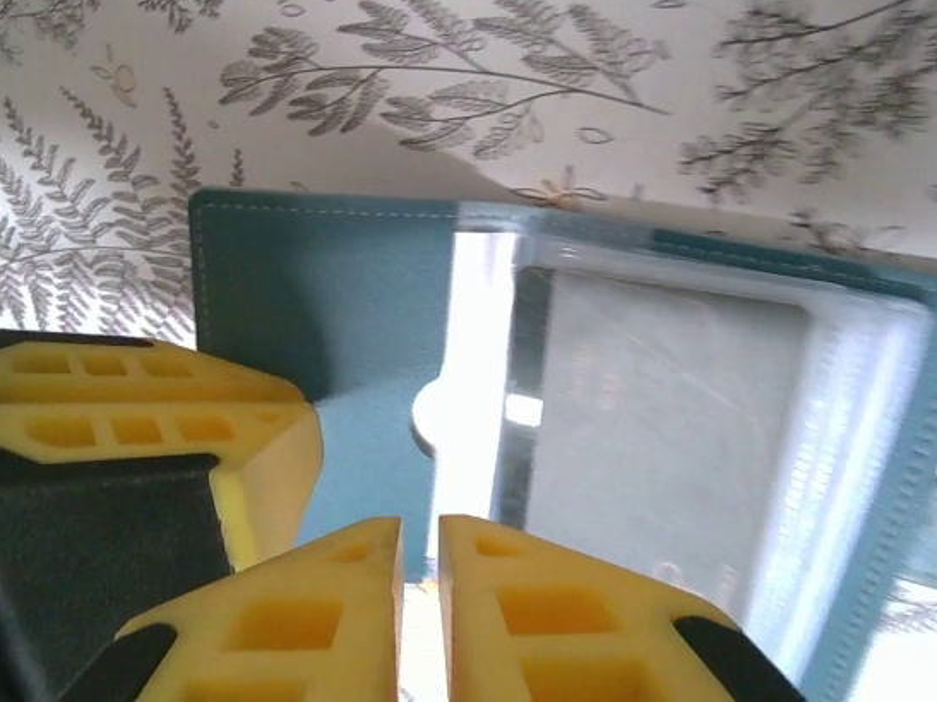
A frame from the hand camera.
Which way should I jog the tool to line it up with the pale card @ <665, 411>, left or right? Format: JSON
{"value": "right"}
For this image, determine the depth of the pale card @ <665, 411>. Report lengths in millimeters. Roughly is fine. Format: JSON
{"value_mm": 135}
